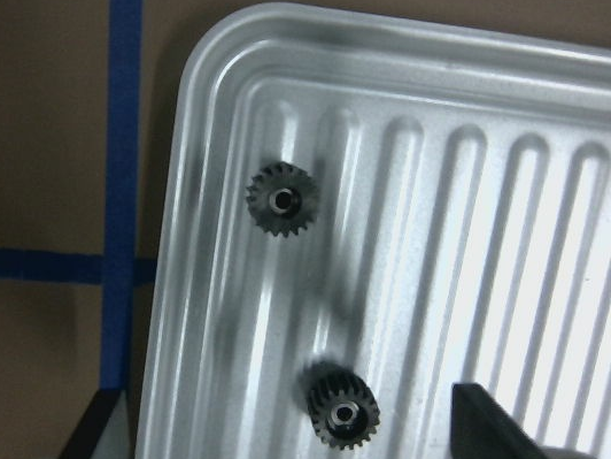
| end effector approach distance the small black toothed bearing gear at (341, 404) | 1.8 centimeters |
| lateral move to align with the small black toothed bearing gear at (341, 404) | right: 2.0 centimeters |
